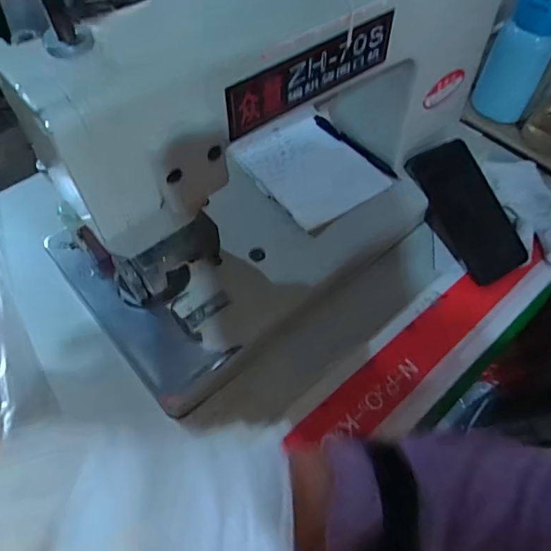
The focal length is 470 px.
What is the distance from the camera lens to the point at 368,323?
1.614 feet

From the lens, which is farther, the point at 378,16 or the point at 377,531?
the point at 378,16

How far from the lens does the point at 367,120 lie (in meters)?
0.546

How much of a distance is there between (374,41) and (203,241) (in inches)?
8.78

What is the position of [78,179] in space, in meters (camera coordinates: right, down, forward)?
(-0.115, -0.056, 0.275)

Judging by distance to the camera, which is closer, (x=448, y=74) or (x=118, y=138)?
(x=118, y=138)

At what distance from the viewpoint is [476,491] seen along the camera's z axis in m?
0.253

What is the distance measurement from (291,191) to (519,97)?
38.2cm

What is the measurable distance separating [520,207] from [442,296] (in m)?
0.166

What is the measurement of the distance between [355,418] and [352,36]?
33.4 centimetres

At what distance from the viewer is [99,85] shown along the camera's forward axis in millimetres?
261

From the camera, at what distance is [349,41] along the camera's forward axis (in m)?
0.350

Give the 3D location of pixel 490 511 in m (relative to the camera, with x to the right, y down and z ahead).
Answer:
(0.115, 0.126, 0.248)

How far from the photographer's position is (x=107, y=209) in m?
0.305

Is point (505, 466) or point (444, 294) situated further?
point (444, 294)

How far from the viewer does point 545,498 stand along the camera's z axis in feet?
0.799

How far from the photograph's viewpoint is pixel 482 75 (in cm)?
65.6

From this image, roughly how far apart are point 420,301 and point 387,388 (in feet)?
0.366

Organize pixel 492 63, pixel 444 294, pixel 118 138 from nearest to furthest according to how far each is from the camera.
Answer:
pixel 118 138
pixel 444 294
pixel 492 63

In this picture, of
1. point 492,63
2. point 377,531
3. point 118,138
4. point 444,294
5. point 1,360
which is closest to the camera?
point 377,531

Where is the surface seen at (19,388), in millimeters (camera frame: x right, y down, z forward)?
(-247, 109, 462)

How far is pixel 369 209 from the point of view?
0.519m

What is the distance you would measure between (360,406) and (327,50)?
1.047 feet
